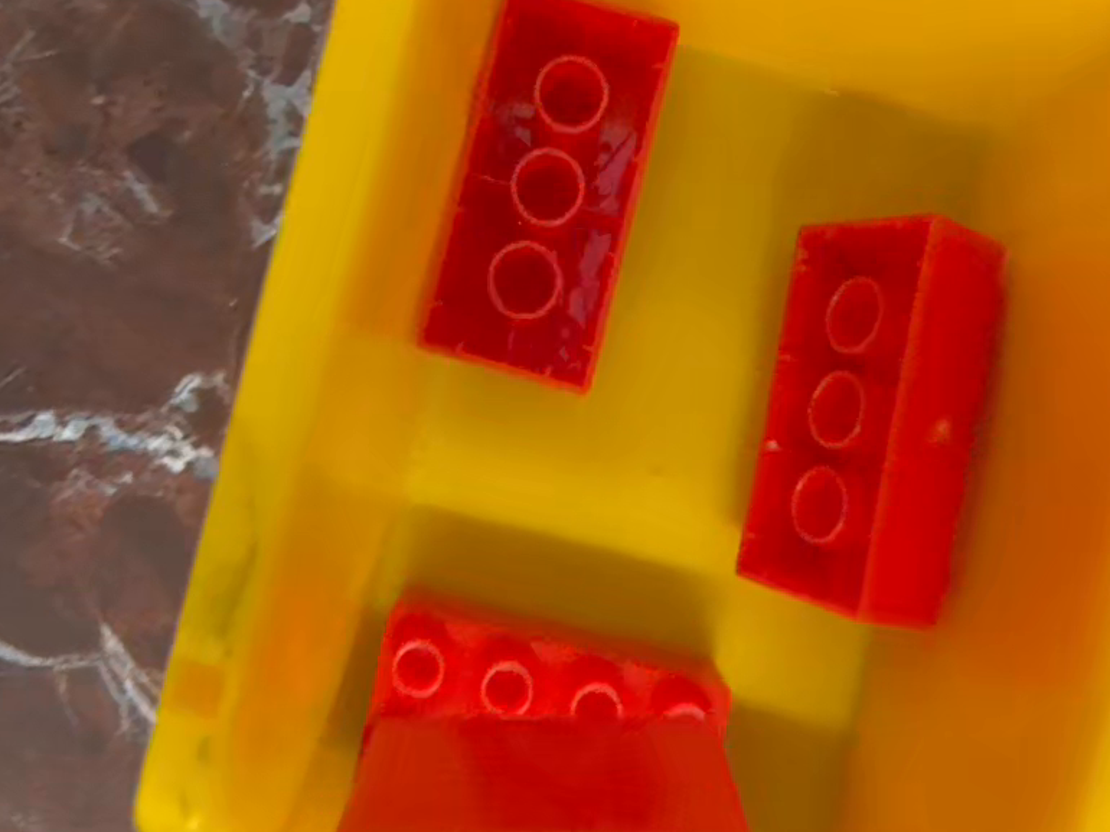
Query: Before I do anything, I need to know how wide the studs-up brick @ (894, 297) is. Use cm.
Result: about 3.6 cm
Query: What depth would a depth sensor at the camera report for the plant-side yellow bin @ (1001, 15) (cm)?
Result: about 14.9 cm
